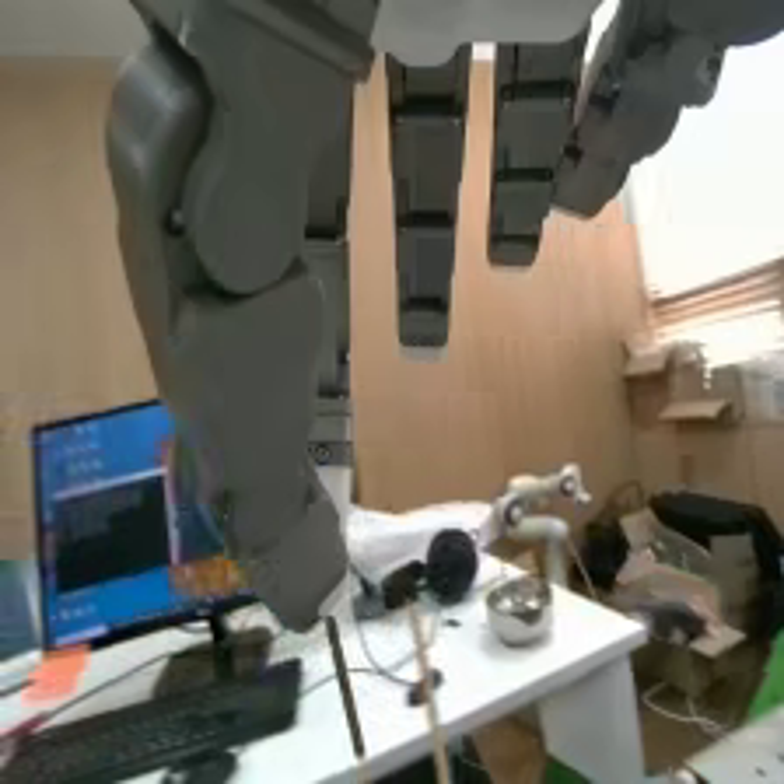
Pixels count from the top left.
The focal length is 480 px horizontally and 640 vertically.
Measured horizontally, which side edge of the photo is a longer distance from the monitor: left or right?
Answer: Right.
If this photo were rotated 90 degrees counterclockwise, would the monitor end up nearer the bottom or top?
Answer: Bottom.
